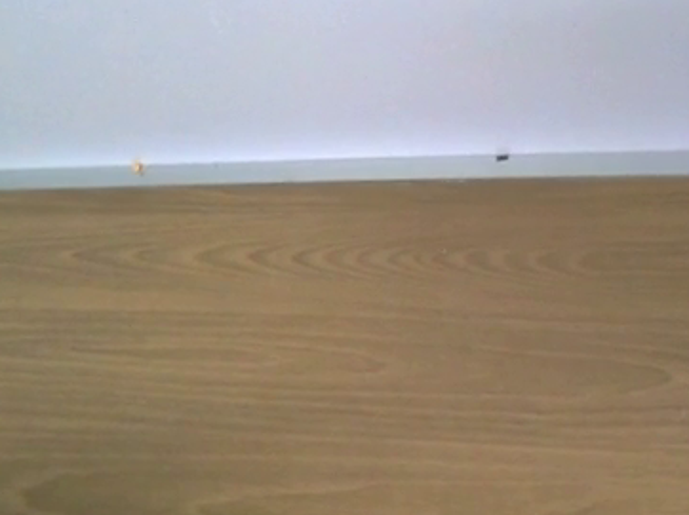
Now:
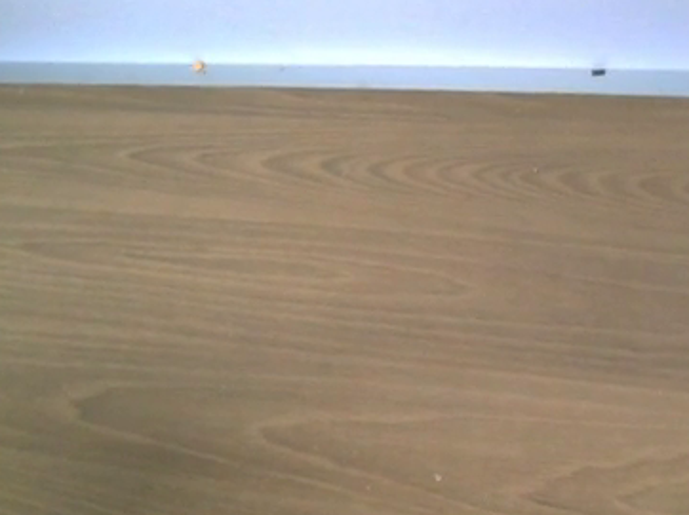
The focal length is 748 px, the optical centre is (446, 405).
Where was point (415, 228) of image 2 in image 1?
[337, 311]
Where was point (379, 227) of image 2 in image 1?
[304, 311]
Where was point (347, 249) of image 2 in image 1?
[275, 334]
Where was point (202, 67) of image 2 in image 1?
[140, 168]
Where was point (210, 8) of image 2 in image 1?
[143, 117]
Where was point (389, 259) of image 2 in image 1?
[313, 341]
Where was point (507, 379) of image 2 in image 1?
[423, 446]
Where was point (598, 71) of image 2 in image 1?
[502, 156]
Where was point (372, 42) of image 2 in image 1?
[294, 140]
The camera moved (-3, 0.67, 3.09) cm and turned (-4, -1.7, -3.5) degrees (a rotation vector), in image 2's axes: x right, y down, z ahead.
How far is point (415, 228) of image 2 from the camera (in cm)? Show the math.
Same point in image 1: (337, 311)
Lens distortion: small
Corrected for the turn = (337, 311) rotated by (4, 1.7, 3.5) degrees = (366, 252)
Disparity in x = 366 - 415 = -49 px
Pixels from centre = 366 - 446 = -80 px
Depth = (focal length * move right - pixels from centre * move ahead) / disparity = (748 * (-3) - (-80) * 3.09) / (-49) = (-2244 - (-247.2)) / (-49) = -1996.8 / (-49) = 40.8 cm
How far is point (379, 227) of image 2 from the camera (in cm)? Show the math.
Same point in image 1: (304, 311)
Lens distortion: small
Corrected for the turn = (304, 311) rotated by (4, 1.7, 3.5) degrees = (333, 250)
Disparity in x = 333 - 379 = -46 px
Pixels from centre = 333 - 446 = -113 px
Depth = (focal length * move right - pixels from centre * move ahead) / disparity = (748 * (-3) - (-113) * 3.09) / (-46) = (-2244 - (-349.17)) / (-46) = -1894.83 / (-46) = 41.2 cm
